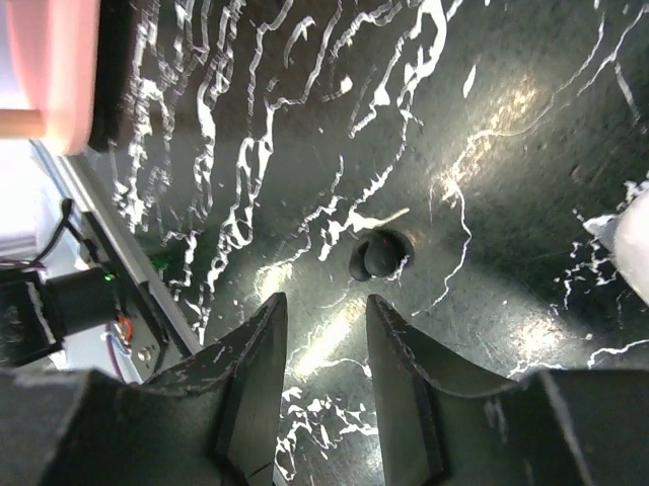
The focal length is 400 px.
Say the depth of point [458, 36]. A rough figure will do. Tell me briefly.
Roughly 15 cm.
Which sits in front relative to the camera, point [342, 197] or point [498, 26]? Tell me briefly.
Should be point [498, 26].
Depth estimate for point [391, 433], please. A rough figure will do. Tell me briefly.
Estimated at 9 cm.
Depth-wise, which is further back, point [239, 188] or point [204, 448]? Answer in a sentence.
The farther one is point [239, 188].
